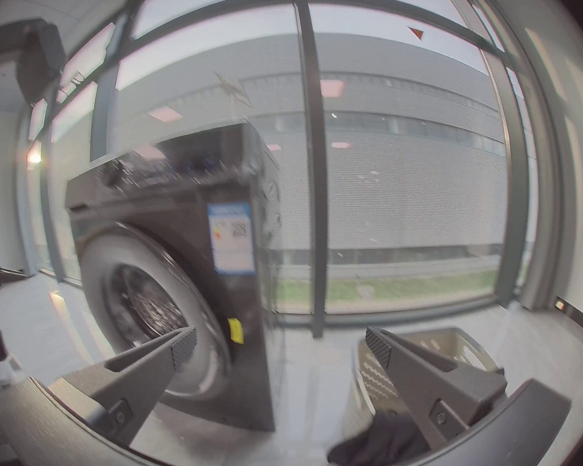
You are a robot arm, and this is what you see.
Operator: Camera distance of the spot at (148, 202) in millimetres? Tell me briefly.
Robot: About 259mm from the camera.
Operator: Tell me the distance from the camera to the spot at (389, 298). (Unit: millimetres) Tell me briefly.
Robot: Maybe 995mm.
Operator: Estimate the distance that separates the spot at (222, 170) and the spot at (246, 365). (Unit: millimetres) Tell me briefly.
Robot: Just about 379mm.
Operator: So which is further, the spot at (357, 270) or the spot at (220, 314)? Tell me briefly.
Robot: The farther one is the spot at (357, 270).
